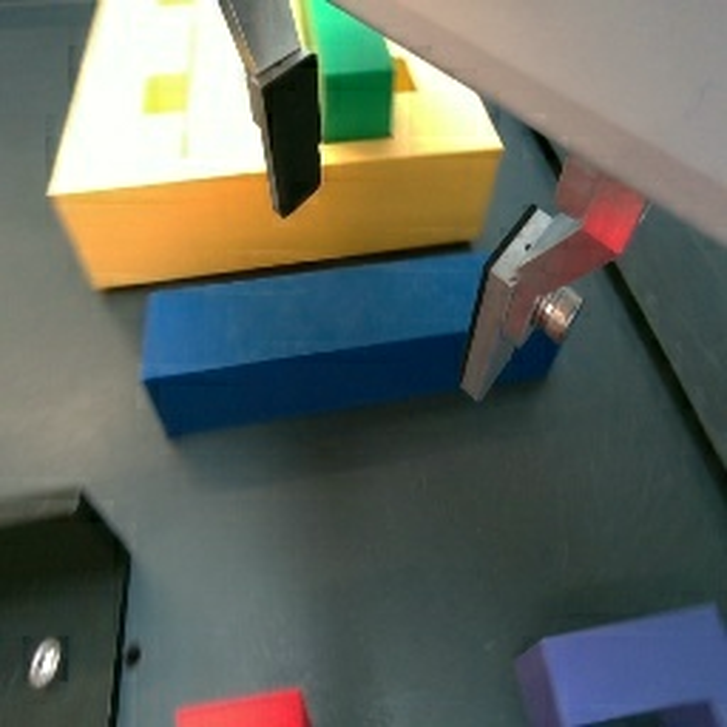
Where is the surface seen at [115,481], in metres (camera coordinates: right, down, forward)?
(-0.110, 0.040, 0.200)

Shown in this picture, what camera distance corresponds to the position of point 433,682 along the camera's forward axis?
170mm

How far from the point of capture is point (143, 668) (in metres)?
0.17

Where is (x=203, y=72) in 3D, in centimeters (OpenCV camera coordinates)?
(-9.2, -13.2, 26.5)

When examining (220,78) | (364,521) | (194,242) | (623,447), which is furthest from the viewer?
(220,78)

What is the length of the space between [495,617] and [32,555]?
0.18 metres

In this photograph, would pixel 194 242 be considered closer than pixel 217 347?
No

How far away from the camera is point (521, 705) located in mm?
167

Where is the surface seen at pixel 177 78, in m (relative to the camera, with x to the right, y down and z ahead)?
(-0.106, -0.127, 0.262)

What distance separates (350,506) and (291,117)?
12.4cm

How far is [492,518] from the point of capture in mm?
201

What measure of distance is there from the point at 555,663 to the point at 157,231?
230 millimetres

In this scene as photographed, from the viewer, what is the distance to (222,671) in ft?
0.55

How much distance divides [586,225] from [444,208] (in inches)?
6.79

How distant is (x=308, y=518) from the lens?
197 millimetres

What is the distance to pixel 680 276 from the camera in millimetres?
241

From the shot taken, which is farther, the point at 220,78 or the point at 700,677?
the point at 220,78

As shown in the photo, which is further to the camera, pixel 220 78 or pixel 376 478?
pixel 220 78

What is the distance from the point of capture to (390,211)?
0.25m

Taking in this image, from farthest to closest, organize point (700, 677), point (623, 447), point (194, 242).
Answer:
point (194, 242), point (623, 447), point (700, 677)

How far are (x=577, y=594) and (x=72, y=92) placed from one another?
1.378ft

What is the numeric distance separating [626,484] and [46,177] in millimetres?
374

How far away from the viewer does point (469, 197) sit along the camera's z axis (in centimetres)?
25.6
